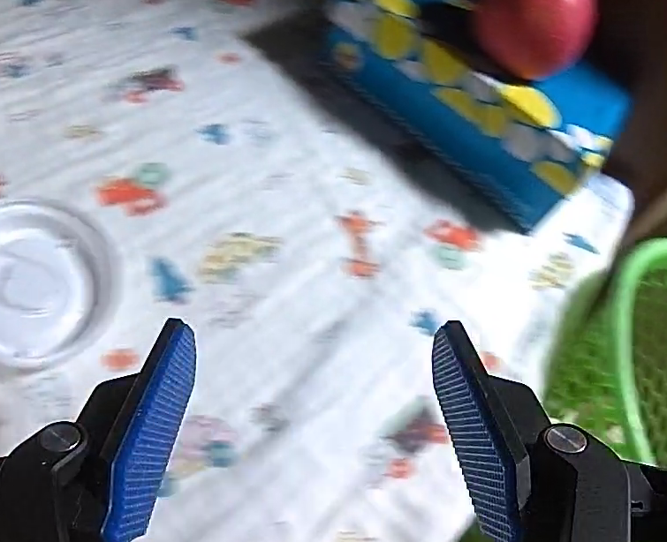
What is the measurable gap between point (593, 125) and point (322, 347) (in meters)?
0.237

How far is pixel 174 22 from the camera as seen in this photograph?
15.27 inches

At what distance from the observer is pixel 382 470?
0.260 meters

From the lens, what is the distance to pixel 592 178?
446 mm

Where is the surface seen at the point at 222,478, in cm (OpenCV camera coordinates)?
(-5.0, 9.7, 23.5)

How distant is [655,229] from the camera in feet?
2.582

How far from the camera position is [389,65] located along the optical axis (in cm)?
37.0

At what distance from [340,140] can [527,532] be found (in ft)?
1.100

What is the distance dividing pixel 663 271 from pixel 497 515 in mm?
385

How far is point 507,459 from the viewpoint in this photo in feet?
0.256

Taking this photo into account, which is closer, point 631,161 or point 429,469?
point 429,469

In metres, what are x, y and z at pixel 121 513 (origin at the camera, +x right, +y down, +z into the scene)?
(-0.030, 0.036, 0.070)

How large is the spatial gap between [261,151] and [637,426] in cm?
28.5

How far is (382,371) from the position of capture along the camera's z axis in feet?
0.953

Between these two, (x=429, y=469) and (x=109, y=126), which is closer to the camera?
(x=429, y=469)

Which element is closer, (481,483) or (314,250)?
(481,483)

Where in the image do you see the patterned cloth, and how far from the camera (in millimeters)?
[275,190], 334 millimeters

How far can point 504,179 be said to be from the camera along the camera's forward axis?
367 millimetres
